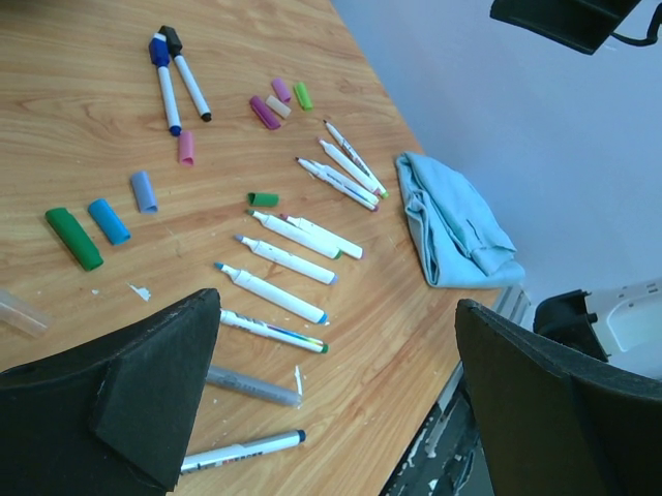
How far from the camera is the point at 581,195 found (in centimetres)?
71.4

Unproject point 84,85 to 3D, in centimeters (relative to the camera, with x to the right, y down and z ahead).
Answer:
(-19.4, -12.8, 30.6)

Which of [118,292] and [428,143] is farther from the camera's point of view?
[428,143]

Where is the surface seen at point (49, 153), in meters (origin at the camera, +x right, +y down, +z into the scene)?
(-0.190, -0.065, 0.263)

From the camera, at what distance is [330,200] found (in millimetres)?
472

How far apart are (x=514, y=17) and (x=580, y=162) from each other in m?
0.555

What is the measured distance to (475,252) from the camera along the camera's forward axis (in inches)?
24.67

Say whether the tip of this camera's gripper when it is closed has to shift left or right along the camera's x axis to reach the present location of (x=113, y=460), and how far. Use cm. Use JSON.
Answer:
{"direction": "left", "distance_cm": 4.5}

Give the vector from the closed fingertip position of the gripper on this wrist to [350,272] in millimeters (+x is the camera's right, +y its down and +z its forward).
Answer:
(14, 4, 287)

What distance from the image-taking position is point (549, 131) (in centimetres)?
71.2

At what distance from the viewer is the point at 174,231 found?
0.304 meters

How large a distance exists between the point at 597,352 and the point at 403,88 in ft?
1.981

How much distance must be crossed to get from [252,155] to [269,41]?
22.9cm

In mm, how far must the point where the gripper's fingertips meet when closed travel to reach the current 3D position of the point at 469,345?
49

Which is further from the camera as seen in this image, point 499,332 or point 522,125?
point 522,125

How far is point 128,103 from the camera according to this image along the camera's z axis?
0.329m

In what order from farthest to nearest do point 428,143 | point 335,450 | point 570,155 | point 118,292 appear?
point 428,143
point 570,155
point 335,450
point 118,292

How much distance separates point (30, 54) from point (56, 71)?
0.057 feet

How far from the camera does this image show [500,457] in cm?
10.4

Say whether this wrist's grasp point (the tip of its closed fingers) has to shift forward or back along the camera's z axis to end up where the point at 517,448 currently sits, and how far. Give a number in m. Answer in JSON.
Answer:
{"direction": "back", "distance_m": 0.055}

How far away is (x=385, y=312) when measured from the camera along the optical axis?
0.448m

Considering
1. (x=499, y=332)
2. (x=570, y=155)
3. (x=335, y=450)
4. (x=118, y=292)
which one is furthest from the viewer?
(x=570, y=155)

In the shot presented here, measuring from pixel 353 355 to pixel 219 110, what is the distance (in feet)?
0.909

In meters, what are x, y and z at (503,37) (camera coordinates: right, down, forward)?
(0.293, -0.379, 0.707)

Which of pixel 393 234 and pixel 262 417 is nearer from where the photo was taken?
pixel 262 417

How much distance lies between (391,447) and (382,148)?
0.443 meters

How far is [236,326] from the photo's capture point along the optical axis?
0.987 ft
